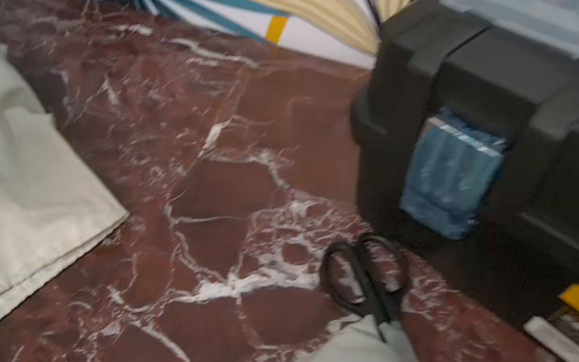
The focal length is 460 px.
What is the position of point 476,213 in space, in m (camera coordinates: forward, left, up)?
(0.284, -0.115, -0.019)

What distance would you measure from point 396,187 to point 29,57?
18.45 inches

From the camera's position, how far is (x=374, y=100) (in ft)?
1.006

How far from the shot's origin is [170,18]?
0.605 metres

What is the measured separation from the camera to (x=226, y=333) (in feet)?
1.095

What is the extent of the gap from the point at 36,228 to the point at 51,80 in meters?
0.221

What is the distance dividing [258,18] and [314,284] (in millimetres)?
334

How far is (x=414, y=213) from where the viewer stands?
1.029ft

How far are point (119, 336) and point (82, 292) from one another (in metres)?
0.051

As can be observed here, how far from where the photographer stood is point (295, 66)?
1.773 ft

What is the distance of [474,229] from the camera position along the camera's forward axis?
29.6 cm

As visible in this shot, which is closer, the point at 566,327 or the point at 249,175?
the point at 566,327

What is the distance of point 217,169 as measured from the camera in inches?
17.18

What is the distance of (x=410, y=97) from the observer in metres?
0.275

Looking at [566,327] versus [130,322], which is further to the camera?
[130,322]

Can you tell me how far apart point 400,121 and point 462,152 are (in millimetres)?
43

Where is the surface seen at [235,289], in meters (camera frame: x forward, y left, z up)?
(0.356, 0.043, -0.080)

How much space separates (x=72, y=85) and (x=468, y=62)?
43.4 centimetres

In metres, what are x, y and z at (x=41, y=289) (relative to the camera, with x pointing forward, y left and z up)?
(0.354, 0.196, -0.080)

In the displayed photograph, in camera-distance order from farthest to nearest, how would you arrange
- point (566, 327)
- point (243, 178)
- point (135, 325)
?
1. point (243, 178)
2. point (135, 325)
3. point (566, 327)

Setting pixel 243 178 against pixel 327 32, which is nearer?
pixel 243 178

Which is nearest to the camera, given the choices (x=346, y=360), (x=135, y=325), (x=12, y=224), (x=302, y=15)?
(x=346, y=360)

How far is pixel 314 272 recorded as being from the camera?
0.367m
